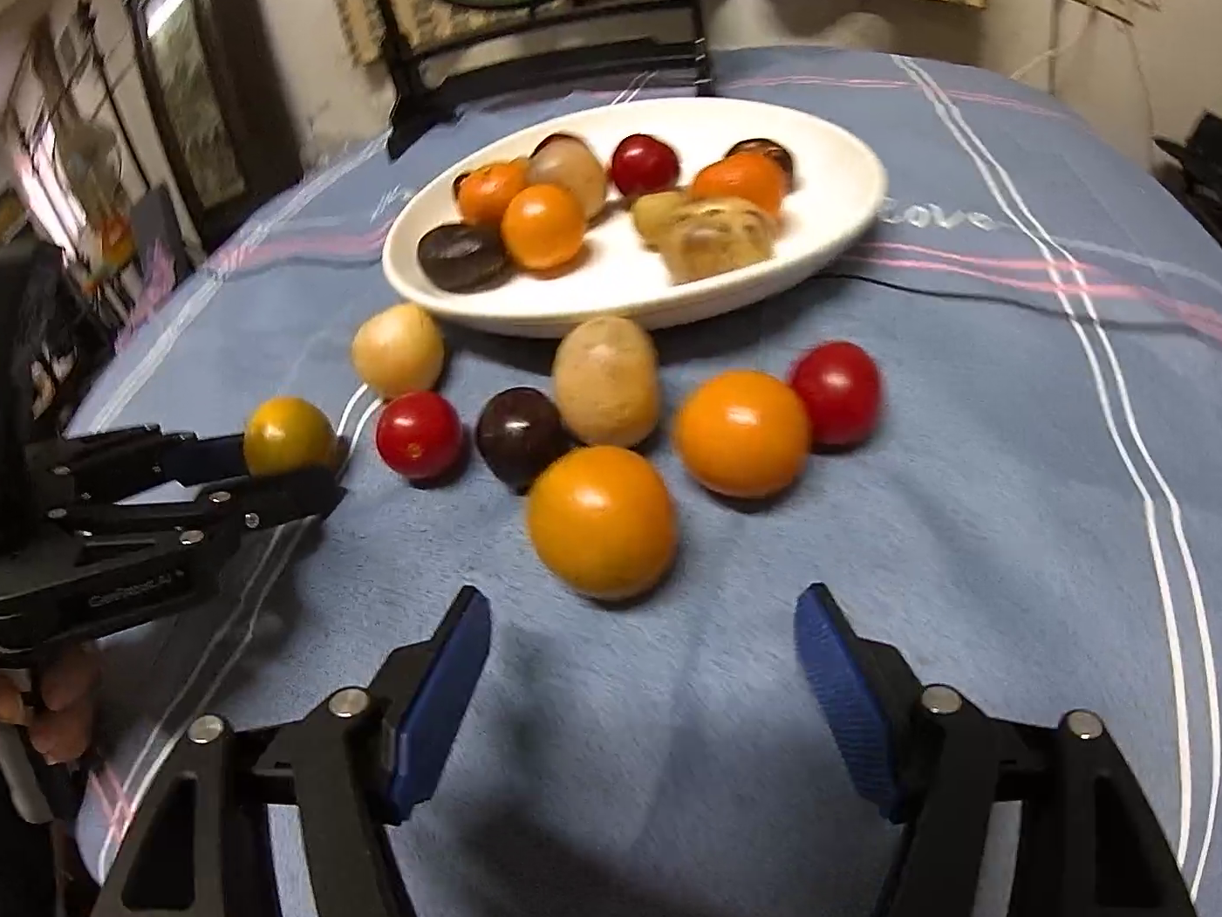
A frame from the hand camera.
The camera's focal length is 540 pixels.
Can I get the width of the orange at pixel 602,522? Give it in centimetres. 3.5 centimetres
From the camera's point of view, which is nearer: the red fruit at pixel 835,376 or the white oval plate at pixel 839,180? The red fruit
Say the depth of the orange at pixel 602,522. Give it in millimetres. 120 millimetres
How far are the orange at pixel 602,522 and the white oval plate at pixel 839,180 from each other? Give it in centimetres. 22.2 centimetres
